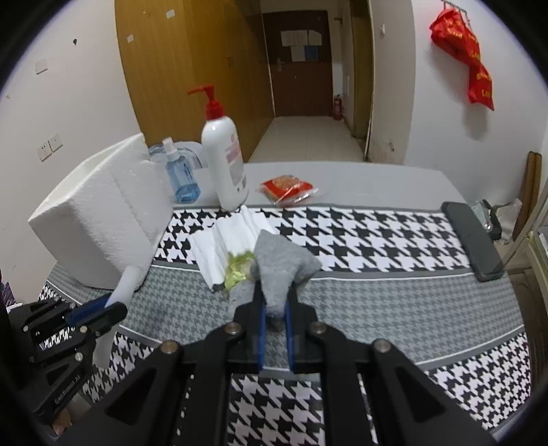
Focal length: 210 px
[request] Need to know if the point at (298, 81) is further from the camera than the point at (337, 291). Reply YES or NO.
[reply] YES
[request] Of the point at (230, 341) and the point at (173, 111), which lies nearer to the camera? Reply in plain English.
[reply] The point at (230, 341).
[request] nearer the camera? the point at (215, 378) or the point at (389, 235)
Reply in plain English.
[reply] The point at (215, 378) is closest.
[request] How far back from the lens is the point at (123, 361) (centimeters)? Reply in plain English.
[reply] It's 16.6 centimetres away.
